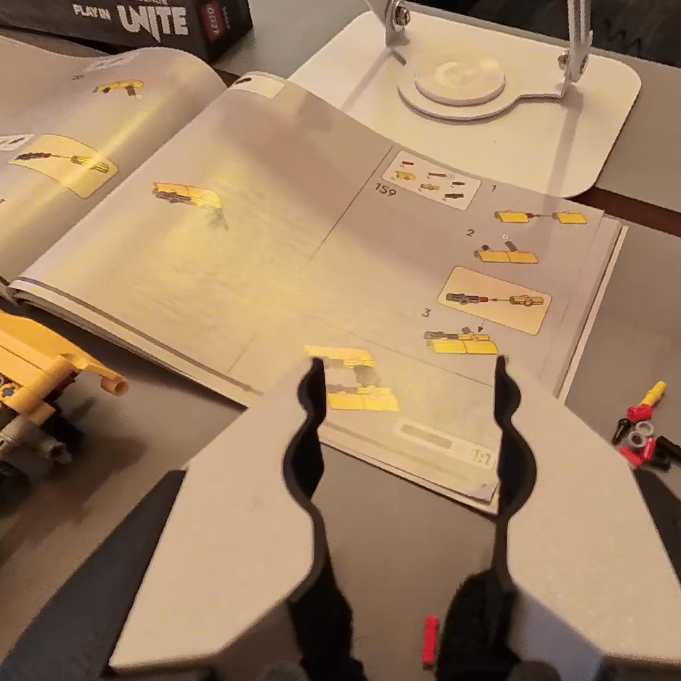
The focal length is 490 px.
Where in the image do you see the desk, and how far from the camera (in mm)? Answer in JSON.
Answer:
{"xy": [673, 284], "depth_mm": 241}

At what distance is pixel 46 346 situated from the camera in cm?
20.6

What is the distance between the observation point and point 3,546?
0.678ft

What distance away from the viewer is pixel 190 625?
0.064 metres

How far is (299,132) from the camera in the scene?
0.314 meters

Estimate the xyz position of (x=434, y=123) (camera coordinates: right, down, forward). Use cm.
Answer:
(6.7, -13.9, 34.1)

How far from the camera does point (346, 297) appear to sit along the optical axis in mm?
259

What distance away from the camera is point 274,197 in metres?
0.290

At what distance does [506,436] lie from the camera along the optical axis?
99 mm

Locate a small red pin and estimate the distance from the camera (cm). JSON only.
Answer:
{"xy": [430, 642], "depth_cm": 15.5}

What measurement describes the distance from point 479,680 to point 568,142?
31.0cm

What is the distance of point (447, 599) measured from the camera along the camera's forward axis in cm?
16.6

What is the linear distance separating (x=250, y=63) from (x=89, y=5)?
114 millimetres

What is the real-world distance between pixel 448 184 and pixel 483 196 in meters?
0.023

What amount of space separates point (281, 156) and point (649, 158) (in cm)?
22.7

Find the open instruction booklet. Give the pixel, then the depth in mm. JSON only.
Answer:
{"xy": [223, 234], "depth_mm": 274}

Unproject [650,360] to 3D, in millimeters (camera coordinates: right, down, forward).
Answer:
(150, 10, 215)
